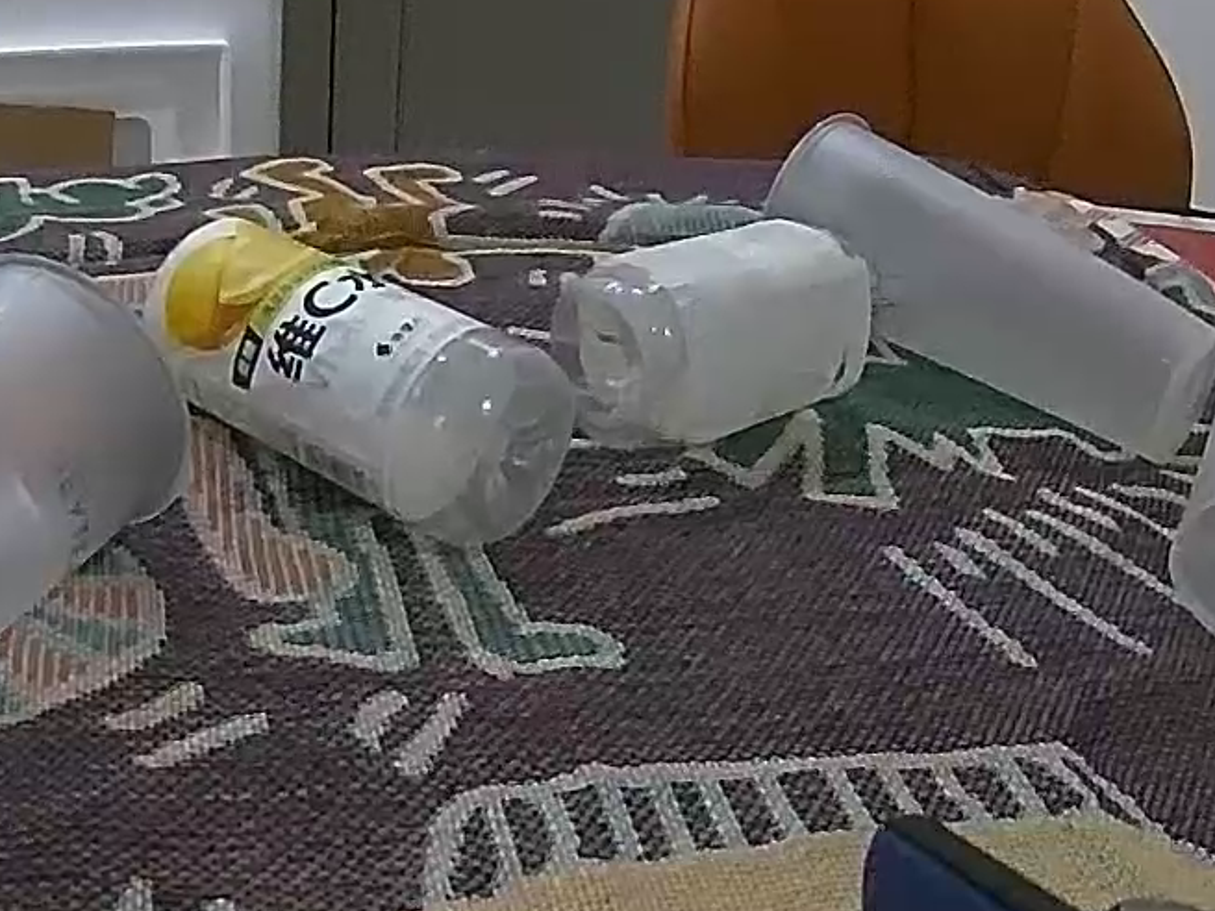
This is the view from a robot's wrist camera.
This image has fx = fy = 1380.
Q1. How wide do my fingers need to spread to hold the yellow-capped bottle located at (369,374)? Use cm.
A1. 5.8 centimetres.

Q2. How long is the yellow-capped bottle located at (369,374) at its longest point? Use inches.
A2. 5.3 inches.

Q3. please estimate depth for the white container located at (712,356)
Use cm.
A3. 42.1 centimetres.

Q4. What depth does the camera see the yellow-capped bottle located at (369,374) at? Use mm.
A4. 375 millimetres.

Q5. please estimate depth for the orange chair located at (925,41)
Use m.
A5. 0.990 metres.

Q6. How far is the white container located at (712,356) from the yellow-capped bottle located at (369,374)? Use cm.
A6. 11.5 centimetres.

